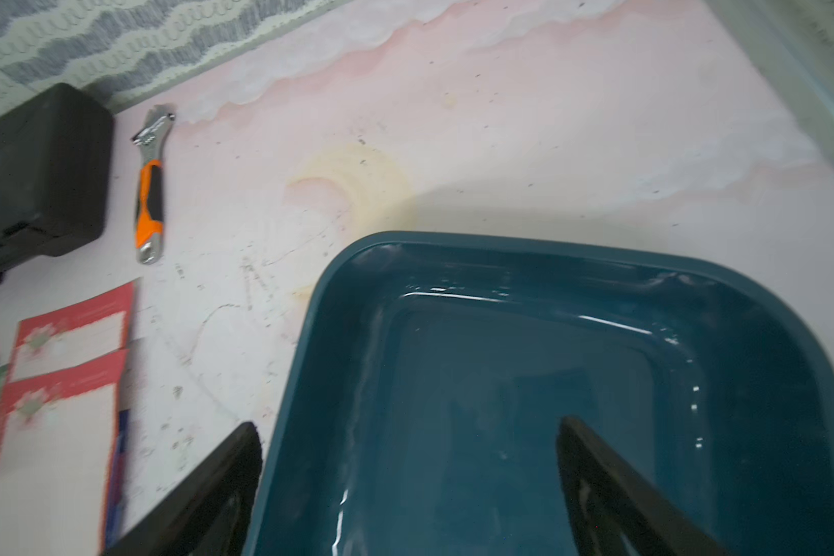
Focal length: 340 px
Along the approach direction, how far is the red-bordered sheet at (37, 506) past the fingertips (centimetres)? 10.8 centimetres.
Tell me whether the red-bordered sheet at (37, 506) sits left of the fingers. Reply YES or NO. YES.
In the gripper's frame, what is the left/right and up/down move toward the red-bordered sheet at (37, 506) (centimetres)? Left 32.4 centimetres / down 23.9 centimetres.
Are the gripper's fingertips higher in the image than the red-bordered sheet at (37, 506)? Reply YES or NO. YES.
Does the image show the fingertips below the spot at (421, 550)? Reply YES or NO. NO.
